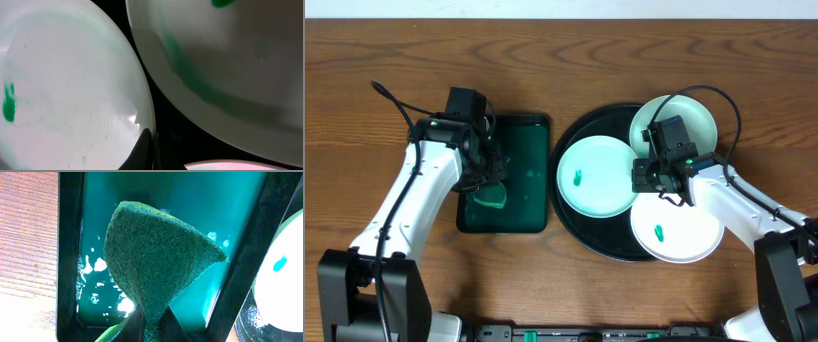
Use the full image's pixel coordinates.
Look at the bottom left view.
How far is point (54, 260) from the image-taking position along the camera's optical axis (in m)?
0.167

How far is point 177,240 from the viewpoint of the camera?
8.0 centimetres

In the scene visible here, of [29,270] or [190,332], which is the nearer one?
[29,270]

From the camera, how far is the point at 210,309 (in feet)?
0.674

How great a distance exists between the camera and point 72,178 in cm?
12.3

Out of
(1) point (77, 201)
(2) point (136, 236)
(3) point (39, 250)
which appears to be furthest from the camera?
(3) point (39, 250)

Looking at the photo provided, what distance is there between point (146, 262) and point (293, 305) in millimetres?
257

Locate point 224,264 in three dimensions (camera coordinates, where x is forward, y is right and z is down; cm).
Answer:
(18.7, 8.8, 0.9)

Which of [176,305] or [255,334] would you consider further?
[255,334]

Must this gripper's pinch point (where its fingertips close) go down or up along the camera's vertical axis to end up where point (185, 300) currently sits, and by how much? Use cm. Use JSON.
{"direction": "down", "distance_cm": 2.4}

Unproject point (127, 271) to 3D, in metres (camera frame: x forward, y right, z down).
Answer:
(0.086, -0.014, 0.008)

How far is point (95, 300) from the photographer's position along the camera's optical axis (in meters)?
0.183

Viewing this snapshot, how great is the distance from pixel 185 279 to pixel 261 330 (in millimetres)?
233

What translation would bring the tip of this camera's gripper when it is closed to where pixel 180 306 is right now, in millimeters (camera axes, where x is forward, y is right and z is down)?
(107, 38, 32)

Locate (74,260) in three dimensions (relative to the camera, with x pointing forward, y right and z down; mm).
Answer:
(155, -79, 4)

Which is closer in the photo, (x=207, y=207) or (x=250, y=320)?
(x=207, y=207)

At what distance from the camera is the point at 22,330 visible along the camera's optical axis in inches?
7.58

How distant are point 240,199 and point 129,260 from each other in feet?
0.484

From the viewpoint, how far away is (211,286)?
0.196m

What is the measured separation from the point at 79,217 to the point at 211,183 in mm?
136

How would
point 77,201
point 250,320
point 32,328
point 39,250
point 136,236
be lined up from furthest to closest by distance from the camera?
point 250,320 > point 32,328 > point 39,250 > point 77,201 > point 136,236

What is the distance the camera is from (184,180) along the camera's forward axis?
15.2 cm

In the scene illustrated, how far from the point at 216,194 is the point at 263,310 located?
0.565ft

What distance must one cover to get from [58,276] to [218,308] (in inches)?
7.32

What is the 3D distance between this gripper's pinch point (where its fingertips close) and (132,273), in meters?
0.029

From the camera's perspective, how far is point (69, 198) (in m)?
0.123

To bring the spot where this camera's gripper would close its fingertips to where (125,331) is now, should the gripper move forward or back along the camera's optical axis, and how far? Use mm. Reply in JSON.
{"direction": "back", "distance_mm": 35}
